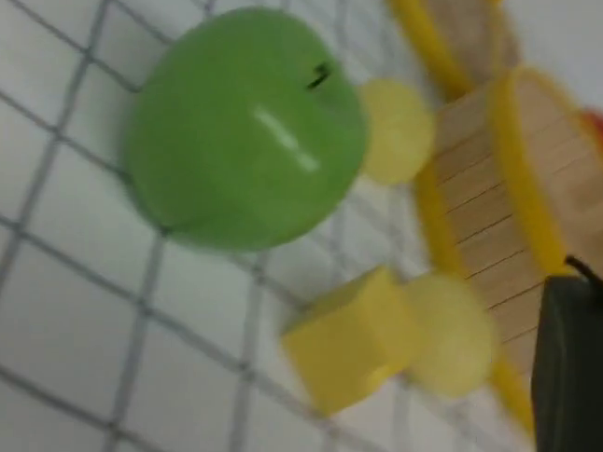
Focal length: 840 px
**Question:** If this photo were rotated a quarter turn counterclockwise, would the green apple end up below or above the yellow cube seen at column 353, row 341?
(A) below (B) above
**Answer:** A

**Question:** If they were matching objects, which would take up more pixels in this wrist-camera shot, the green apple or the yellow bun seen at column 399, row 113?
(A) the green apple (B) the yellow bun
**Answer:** A

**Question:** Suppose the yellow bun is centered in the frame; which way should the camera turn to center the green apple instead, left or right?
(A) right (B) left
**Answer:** B

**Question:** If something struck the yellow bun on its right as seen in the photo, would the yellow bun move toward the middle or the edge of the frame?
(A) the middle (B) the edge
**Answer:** A

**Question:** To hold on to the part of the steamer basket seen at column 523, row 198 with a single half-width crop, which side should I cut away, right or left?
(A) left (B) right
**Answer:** A

